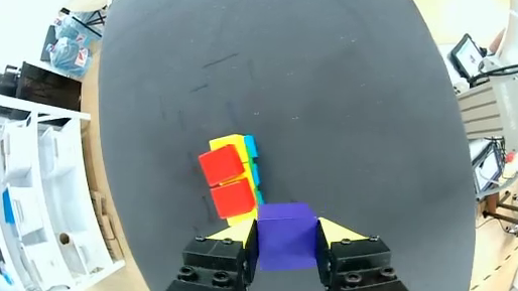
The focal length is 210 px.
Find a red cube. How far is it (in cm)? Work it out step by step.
Position in the image: (221, 163)
Edge pixels: (215, 150), (227, 180)
Size in the image = √((227 - 215)² + (180 - 150)²) = 32 px
True size ≈ 2.8 cm
Depth = focal length · true size / size in the image = 210 · 2.8 / 32 = 18.4 cm
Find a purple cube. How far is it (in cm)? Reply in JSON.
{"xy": [286, 224], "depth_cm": 10.1}
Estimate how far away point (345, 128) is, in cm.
29.3
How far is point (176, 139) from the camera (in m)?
0.304
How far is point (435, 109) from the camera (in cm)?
28.8
